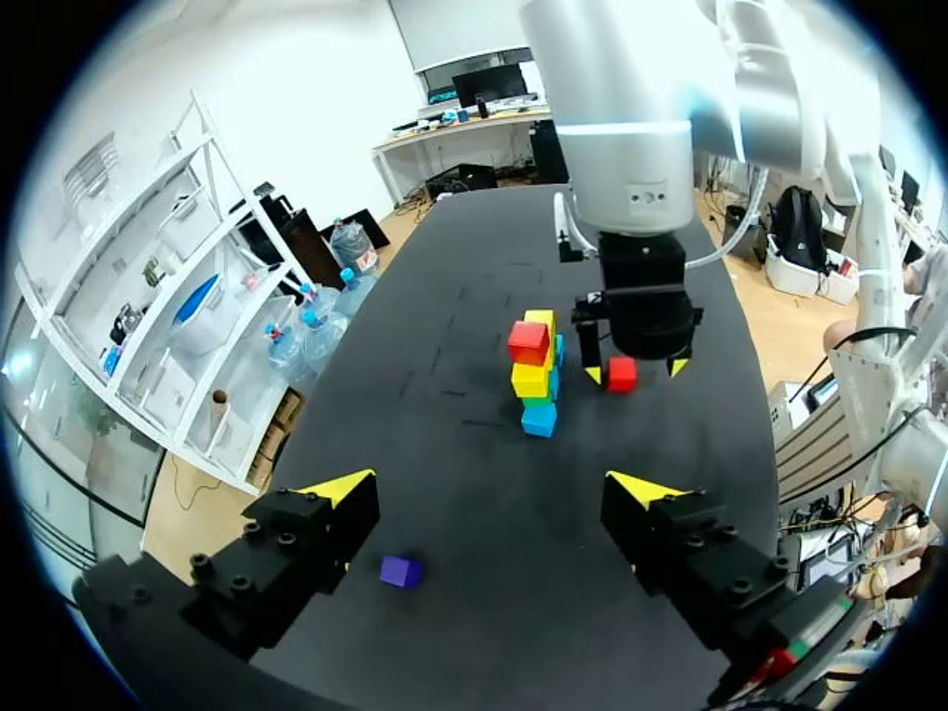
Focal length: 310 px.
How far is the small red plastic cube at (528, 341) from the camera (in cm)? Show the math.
True size ≈ 3.8 cm
Endpoints: (528, 322), (528, 363)
Apparent size = 363 - 322 = 41 px
Depth = focal length · true size / apparent size = 310 · 3.8 / 41 = 28.7 cm
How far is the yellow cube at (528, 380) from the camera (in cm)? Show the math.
True size ≈ 3.4 cm
Endpoints: (511, 380), (548, 380)
Apparent size = 548 - 511 = 37 px
Depth = focal length · true size / apparent size = 310 · 3.4 / 37 = 28.5 cm
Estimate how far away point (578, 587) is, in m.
0.233
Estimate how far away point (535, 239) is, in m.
0.577
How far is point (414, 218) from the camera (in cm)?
254.6
